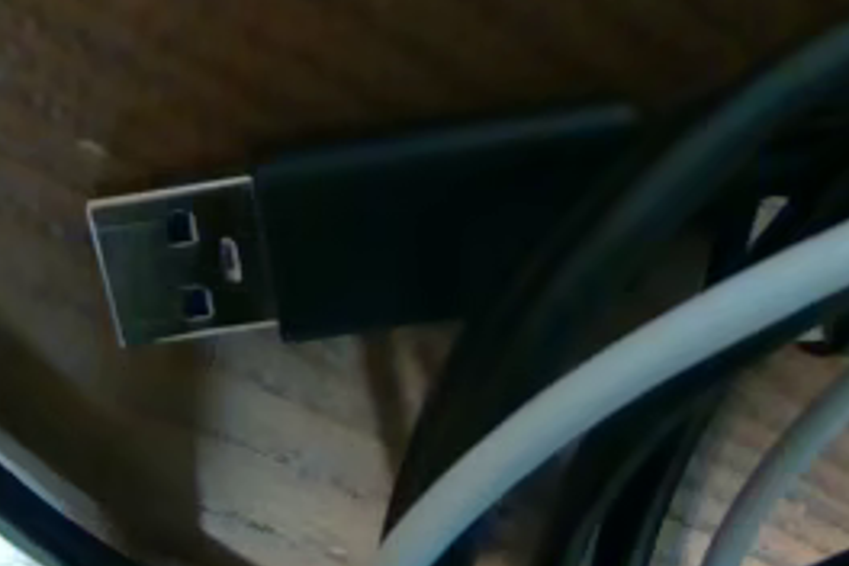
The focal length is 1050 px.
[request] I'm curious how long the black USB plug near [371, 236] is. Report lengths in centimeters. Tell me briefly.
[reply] Probably 3.7 cm.
